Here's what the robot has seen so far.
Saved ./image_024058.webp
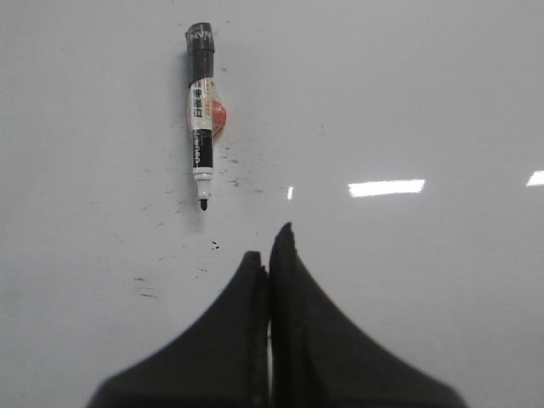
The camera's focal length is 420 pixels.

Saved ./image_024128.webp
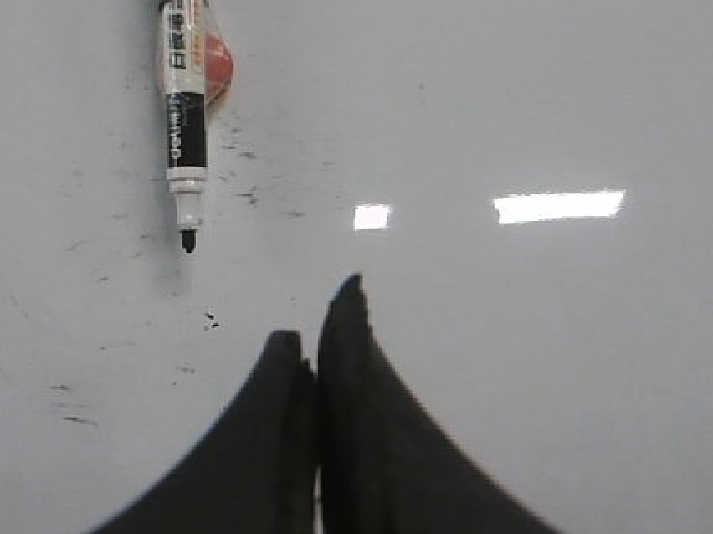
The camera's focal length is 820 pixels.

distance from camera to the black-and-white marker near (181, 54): 11.7 in
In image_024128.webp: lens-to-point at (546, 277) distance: 13.0 in
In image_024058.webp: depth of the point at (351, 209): 12.8 in
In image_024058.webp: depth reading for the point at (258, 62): 13.3 in
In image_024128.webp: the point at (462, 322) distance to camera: 12.9 in
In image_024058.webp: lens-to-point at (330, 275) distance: 12.6 in
